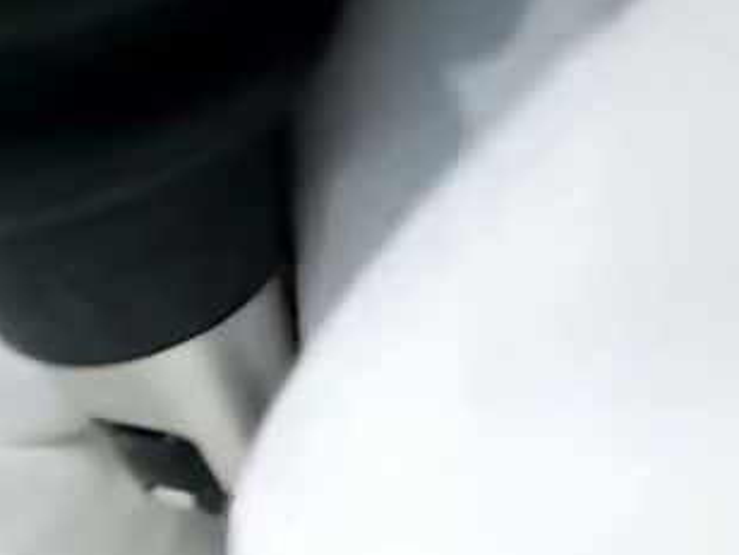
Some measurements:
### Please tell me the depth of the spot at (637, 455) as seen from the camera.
About 76 mm from the camera.

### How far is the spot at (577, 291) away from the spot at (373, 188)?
Estimated: 24 mm.

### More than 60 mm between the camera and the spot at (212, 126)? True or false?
true

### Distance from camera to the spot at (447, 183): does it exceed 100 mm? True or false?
false

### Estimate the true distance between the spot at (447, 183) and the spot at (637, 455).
Estimated: 36 mm.

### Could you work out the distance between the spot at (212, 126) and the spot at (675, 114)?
My estimate is 46 mm.

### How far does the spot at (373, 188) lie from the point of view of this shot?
75 mm.

